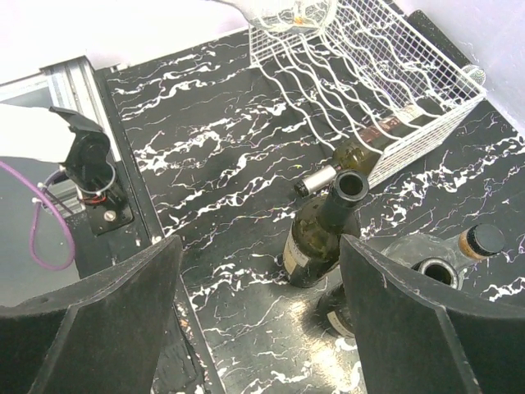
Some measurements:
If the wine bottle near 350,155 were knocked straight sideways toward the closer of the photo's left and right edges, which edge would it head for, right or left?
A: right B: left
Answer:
A: right
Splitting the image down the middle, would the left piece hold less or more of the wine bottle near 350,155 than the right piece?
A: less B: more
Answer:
A: less
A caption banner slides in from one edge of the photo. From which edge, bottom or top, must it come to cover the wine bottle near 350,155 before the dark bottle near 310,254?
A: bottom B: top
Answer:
B: top
